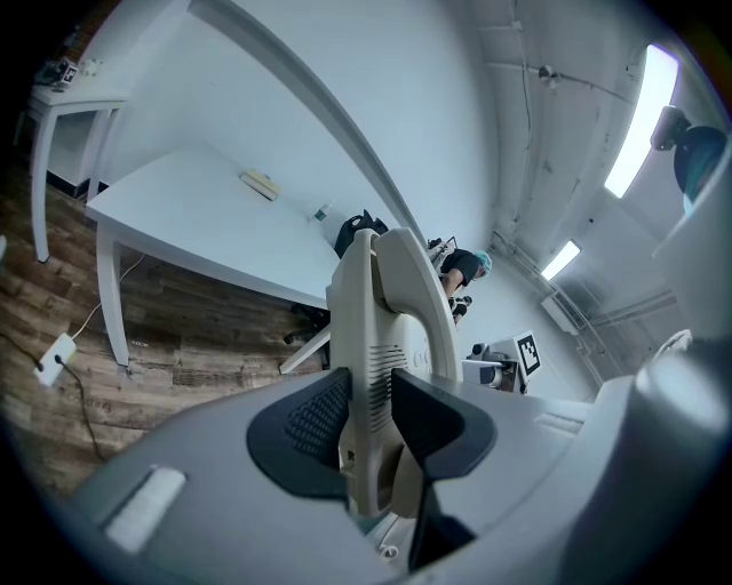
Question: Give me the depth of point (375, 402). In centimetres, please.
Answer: The camera is 10.5 centimetres from point (375, 402).

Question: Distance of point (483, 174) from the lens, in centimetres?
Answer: The depth is 187.2 centimetres.

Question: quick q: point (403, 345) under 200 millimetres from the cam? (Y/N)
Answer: Y

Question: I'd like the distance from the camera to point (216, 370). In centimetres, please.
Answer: 67.2 centimetres, roughly.

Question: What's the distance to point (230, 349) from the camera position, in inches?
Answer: 32.1 inches.

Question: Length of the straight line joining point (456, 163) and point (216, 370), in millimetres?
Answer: About 2724 millimetres apart.

